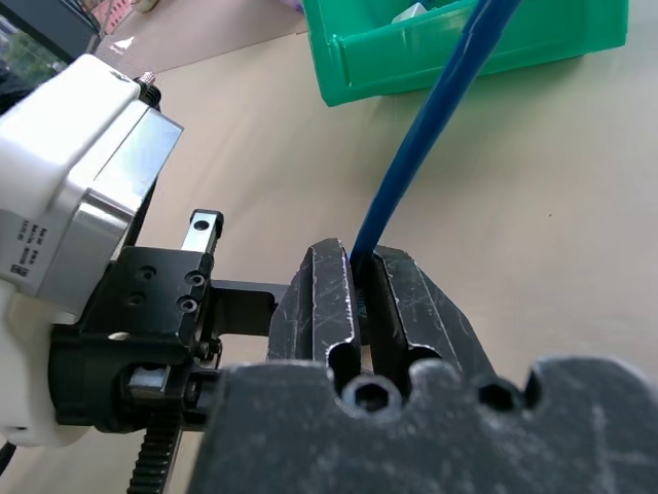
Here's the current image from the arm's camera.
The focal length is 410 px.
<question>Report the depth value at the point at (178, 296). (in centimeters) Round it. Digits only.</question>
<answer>12</answer>
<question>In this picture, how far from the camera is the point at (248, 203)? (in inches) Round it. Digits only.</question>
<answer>10</answer>
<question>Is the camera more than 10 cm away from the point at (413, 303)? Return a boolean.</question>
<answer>False</answer>
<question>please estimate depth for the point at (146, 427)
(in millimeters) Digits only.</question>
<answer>124</answer>
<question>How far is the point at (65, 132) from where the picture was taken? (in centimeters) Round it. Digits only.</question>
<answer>7</answer>
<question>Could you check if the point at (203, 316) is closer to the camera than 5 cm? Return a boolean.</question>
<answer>False</answer>
